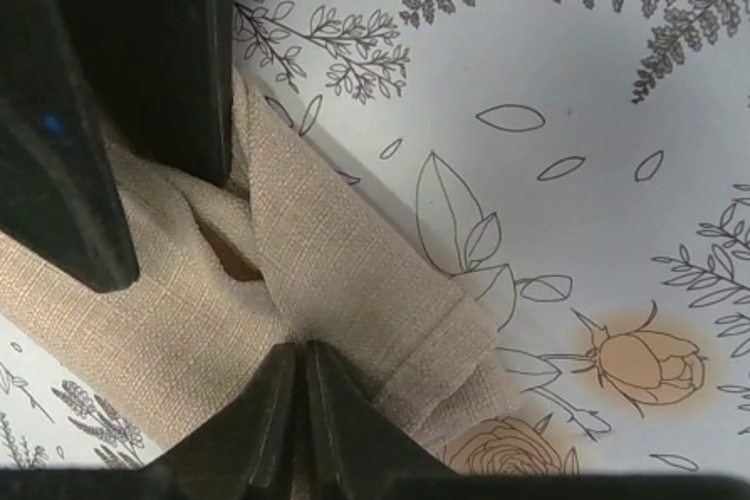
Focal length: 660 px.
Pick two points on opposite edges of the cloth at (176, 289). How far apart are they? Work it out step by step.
True size: about 7.3 cm
Edge pixels: (91, 385), (306, 145)
Size in the image = sqrt((306 - 91)^2 + (385 - 145)^2) = 322 px
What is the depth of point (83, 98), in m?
0.089
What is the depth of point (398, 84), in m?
0.132
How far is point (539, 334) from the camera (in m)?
0.136
